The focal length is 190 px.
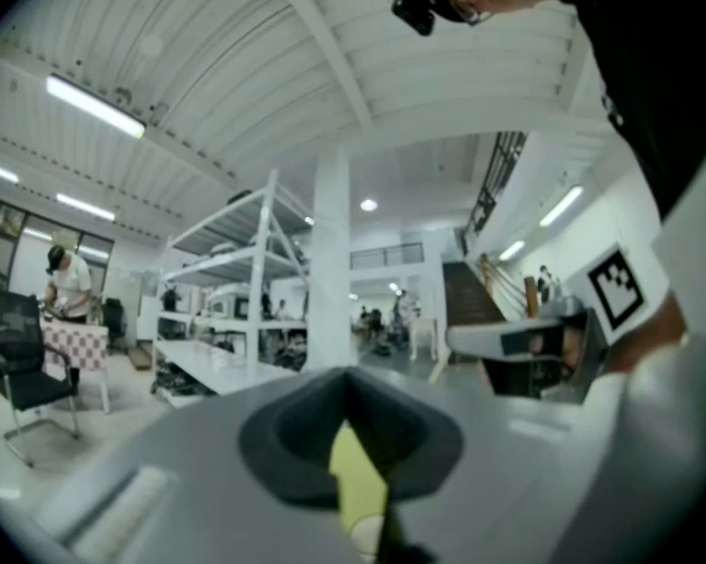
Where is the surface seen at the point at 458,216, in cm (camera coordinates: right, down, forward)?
(391.3, -238.0, 619.1)

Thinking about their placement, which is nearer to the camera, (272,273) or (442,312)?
(272,273)

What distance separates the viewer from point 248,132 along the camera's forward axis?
55.78 inches

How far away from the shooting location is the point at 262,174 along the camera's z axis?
1971 mm

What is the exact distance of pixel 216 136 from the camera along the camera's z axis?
1350 millimetres

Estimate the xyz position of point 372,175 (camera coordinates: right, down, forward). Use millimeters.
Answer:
(634, -3345, 5370)

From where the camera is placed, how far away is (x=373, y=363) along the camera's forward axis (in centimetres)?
306.1

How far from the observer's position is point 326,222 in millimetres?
1342

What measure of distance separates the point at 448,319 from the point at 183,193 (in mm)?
4570

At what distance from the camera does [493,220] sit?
126.54 inches

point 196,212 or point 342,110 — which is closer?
point 342,110

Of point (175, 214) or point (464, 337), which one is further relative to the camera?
point (175, 214)

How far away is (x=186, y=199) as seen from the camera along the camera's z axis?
88.32 inches

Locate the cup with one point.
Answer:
(367, 533)

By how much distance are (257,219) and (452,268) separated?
566.9 cm

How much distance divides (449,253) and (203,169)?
23.481ft

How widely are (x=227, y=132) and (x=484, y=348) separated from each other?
8.002 ft

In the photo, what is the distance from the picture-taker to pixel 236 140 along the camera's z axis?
146.7 centimetres
